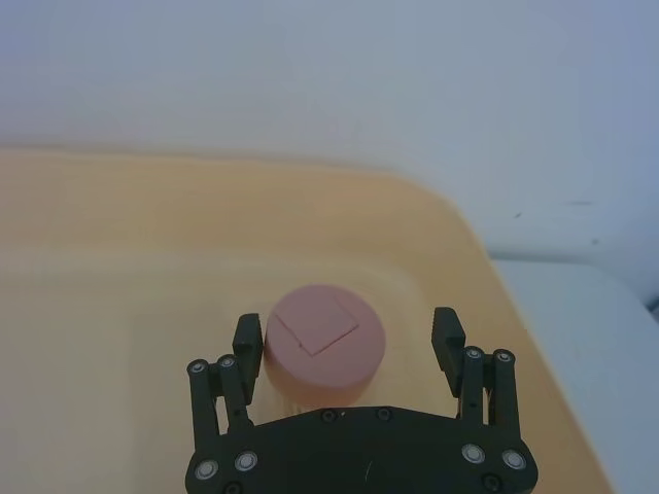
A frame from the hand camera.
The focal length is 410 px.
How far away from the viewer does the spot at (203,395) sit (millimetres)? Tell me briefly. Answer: The spot at (203,395) sits 133 millimetres from the camera.
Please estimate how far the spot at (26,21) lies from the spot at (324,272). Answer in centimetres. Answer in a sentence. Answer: The direct distance between the spot at (26,21) and the spot at (324,272) works out to 21.4 centimetres.
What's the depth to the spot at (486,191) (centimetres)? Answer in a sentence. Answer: From the viewpoint of this photo, the spot at (486,191) is 30.4 centimetres away.
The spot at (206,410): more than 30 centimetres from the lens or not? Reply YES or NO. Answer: NO
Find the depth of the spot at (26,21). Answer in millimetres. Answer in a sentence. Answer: From the viewpoint of this photo, the spot at (26,21) is 203 millimetres away.
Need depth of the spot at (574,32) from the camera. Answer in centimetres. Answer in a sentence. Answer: From where the picture was taken, the spot at (574,32) is about 22.3 centimetres away.
